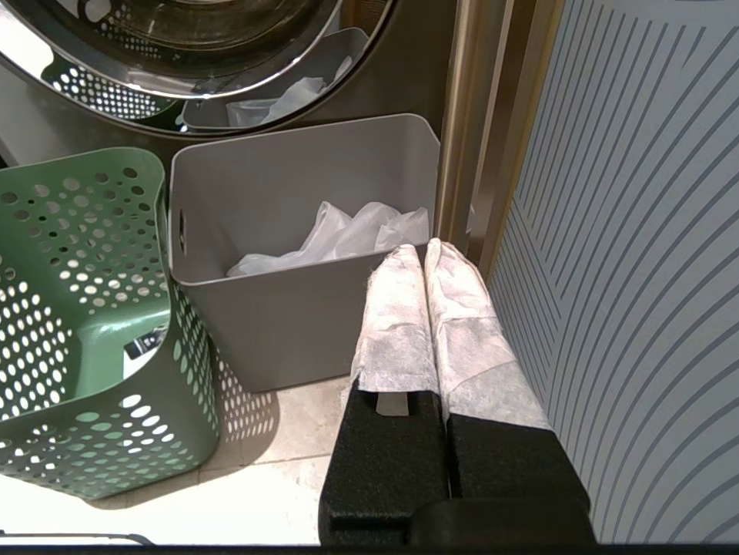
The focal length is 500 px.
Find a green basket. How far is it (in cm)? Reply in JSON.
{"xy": [52, 295], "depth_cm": 76.7}
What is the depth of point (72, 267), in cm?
76.9
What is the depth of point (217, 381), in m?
0.79
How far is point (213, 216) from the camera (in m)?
0.78
